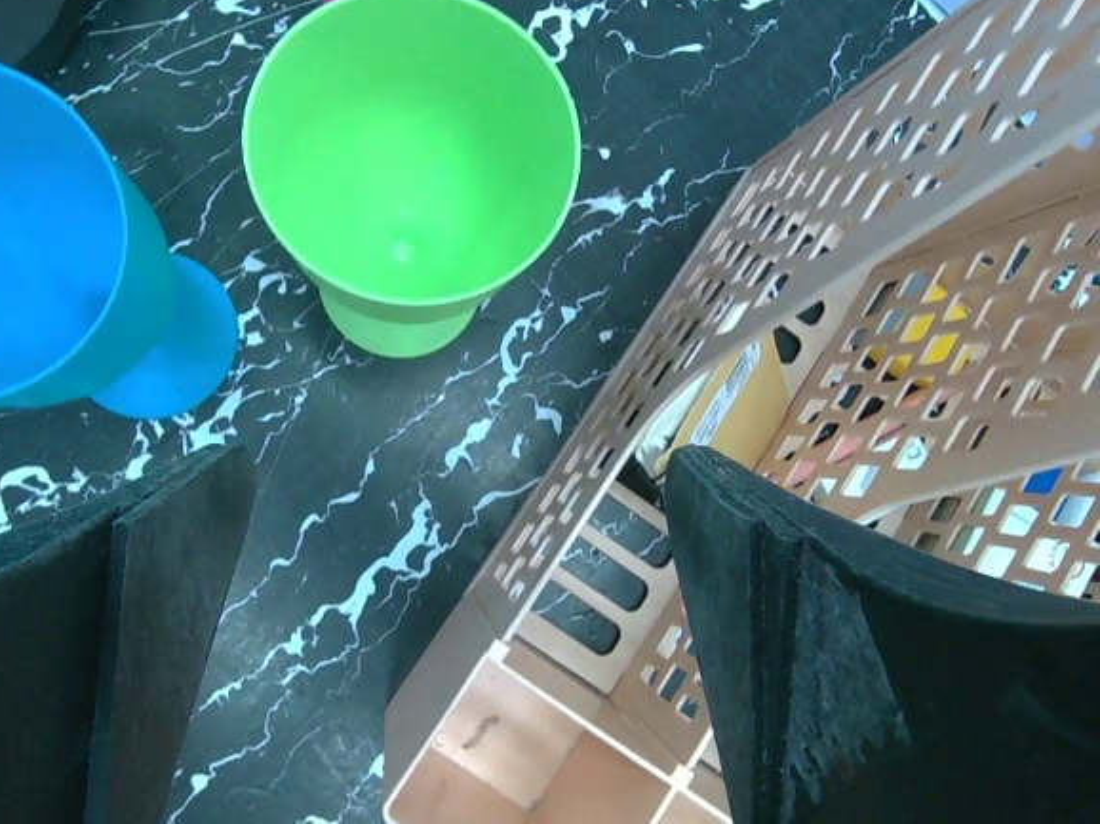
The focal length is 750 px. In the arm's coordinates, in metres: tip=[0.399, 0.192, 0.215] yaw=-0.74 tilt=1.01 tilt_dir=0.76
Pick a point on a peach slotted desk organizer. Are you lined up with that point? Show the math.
Peach slotted desk organizer: pixel (944, 391)
Spot straight below the gripper: (416, 466)
Offset right in the picture ≈ 0.183 m
Offset up in the picture ≈ 0.025 m
Picture right, in the arm's axes = (cos(yaw), sin(yaw)) = (cos(-0.74), sin(-0.74)) = (0.738, -0.674)
Picture up, in the arm's axes = (-sin(yaw), cos(yaw)) = (0.674, 0.738)
Move = offset right × picture right + offset up × picture up = 0.183 × (0.738, -0.674) + 0.025 × (0.674, 0.738) = (0.152, -0.105) m
New position = tip + move = (0.399, 0.192) + (0.152, -0.105) = (0.551, 0.087) m
Distance to move = √(0.152² + (-0.105)²) = 0.185 m
Lined up (within 0.02 m)? 0.185 ≥ 0.02, so no
